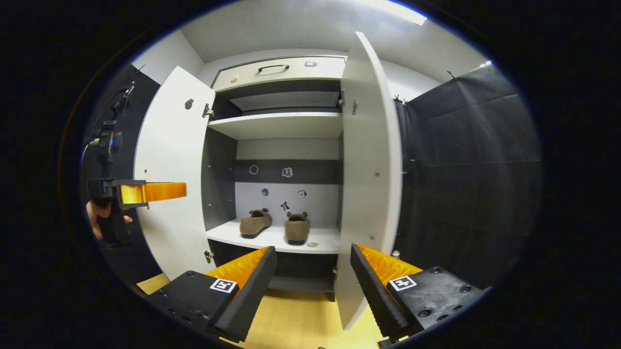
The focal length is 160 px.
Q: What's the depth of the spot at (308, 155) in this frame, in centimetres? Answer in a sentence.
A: The camera is separated from the spot at (308, 155) by 68.5 centimetres.
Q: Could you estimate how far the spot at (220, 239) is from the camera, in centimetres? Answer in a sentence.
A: The distance between the lens and the spot at (220, 239) is 41.5 centimetres.
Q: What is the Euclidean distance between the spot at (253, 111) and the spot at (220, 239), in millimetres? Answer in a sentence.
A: The actual distance between the spot at (253, 111) and the spot at (220, 239) is close to 676 millimetres.
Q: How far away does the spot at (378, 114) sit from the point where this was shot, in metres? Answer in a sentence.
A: In camera coordinates, the spot at (378, 114) has a depth of 0.183 metres.
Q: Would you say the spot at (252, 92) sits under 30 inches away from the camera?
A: yes
